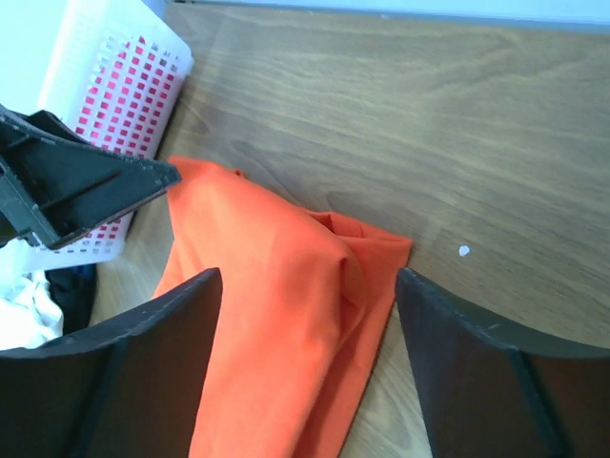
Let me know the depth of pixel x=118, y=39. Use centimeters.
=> That's 34.6 centimeters.
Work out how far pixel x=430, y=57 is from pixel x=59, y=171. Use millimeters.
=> Roughly 244 millimeters in a straight line.
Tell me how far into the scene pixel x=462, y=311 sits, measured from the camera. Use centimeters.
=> About 9.4 centimeters.
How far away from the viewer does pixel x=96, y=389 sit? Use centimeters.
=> I'd say 6.6 centimeters.
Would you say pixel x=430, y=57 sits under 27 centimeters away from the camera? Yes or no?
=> Yes
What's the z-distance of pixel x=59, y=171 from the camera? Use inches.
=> 9.3 inches or so.
